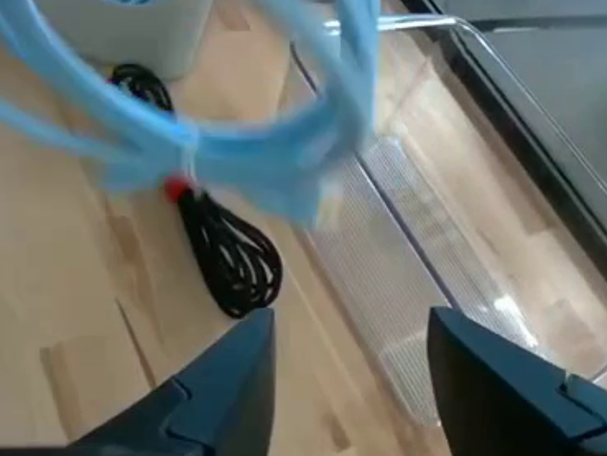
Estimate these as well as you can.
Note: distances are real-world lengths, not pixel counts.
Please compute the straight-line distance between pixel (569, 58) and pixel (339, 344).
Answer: 2485 mm
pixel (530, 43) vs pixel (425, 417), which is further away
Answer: pixel (530, 43)
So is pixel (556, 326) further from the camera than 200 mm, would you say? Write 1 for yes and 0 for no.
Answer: 1
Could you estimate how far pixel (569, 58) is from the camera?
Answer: 2362 mm
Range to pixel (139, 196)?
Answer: 330 mm
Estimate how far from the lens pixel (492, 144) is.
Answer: 475 mm
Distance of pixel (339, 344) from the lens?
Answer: 322 mm
